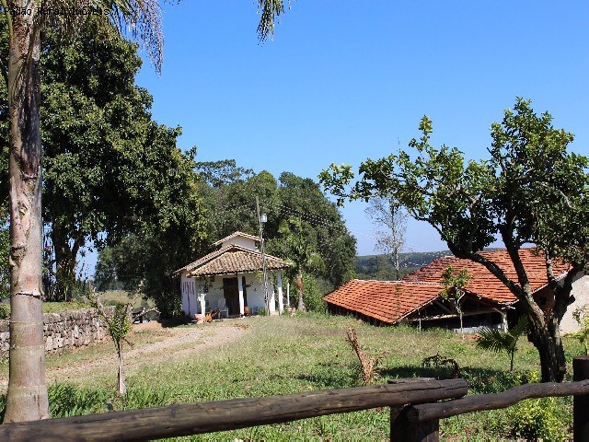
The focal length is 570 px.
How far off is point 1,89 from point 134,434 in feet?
69.6

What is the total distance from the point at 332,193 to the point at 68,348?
42.2 feet

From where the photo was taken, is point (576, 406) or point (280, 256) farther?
point (280, 256)

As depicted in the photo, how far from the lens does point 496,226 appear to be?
1243 centimetres

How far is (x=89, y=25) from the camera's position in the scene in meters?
7.18

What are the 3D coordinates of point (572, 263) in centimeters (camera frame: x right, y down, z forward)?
(557, 85, 1150)

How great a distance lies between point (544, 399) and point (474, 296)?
20.3 metres

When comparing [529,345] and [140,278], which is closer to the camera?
[529,345]

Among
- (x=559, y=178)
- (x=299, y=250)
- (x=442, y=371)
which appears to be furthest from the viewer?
(x=299, y=250)

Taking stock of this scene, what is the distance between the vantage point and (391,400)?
3.14 m

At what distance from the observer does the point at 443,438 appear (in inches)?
281

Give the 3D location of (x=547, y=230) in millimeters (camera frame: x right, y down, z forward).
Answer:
(4985, 188, 11305)

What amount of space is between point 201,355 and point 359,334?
7.47 meters

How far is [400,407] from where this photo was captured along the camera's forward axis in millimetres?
3330

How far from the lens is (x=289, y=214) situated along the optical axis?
46750 millimetres

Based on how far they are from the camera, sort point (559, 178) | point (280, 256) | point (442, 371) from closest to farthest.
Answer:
point (559, 178), point (442, 371), point (280, 256)

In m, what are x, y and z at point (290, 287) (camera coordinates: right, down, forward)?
(-0.27, 4.47, 38.38)

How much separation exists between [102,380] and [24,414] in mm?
7720

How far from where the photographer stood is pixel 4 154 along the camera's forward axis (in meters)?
20.4

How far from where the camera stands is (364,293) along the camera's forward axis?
34.8 meters

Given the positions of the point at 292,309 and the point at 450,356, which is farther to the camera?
the point at 292,309

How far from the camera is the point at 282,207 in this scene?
152 ft

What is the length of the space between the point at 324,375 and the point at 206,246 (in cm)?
2627
